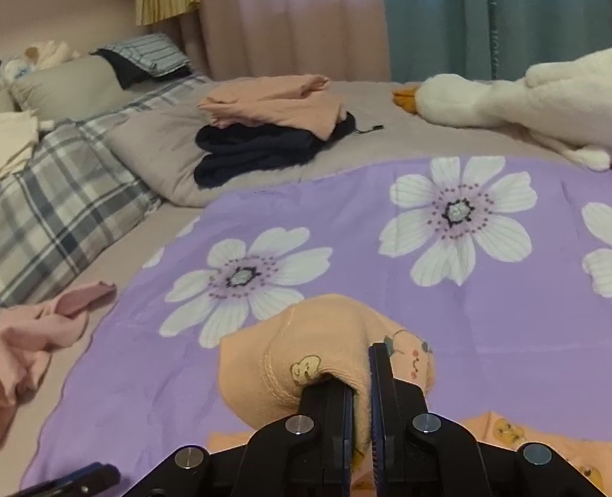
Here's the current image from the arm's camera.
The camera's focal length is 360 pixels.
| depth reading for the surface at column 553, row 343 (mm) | 292 |
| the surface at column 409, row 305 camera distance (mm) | 397 |
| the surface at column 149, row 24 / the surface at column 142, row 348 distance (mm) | 1507 |
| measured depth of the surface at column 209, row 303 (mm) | 481 |
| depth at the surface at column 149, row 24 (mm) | 1283 |
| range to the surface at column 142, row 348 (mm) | 430 |
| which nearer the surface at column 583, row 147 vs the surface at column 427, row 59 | surface at column 583, row 147 |
